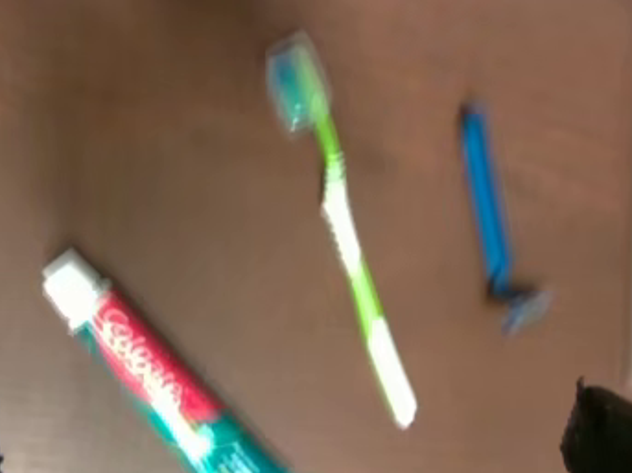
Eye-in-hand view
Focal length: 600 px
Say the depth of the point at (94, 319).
Approx. 241 millimetres
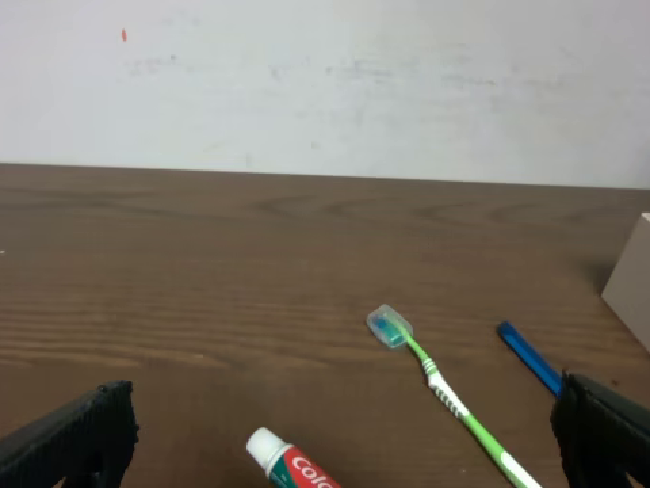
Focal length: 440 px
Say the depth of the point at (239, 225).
Approx. 486 millimetres
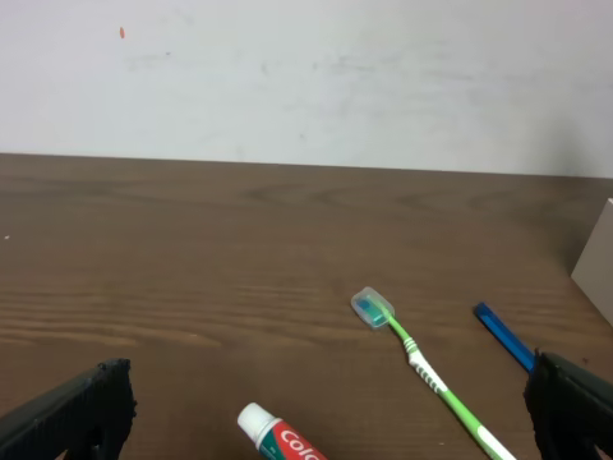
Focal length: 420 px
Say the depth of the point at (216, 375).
Approx. 294 millimetres
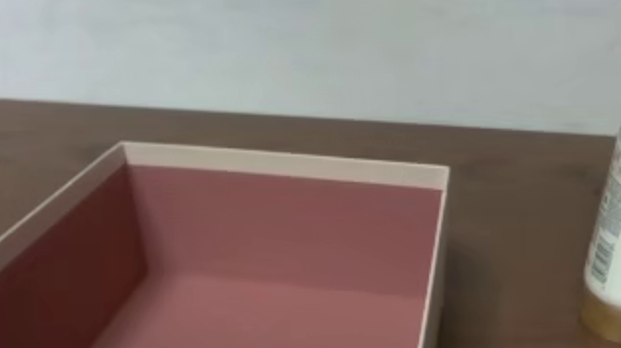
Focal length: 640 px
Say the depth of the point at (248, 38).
Approx. 604 millimetres
